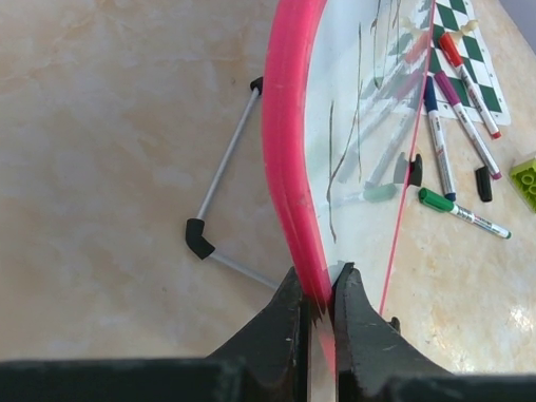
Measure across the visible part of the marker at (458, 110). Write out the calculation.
True size ≈ 14.0 cm
Edge pixels: (437, 73), (499, 178)
Size in pixels = sqrt((499 - 437)^2 + (178 - 73)^2) = 122 px
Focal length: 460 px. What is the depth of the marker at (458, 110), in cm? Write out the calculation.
Distance from the camera = focal length * true size / size in pixels = 460 * 14.0 / 122 = 52.8 cm
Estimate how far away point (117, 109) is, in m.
0.278
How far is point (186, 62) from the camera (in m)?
0.319
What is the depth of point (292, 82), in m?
0.081
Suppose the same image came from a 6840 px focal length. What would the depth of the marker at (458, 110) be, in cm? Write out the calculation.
Distance from the camera = focal length * true size / size in pixels = 6840 * 14.0 / 122 = 784.9 cm
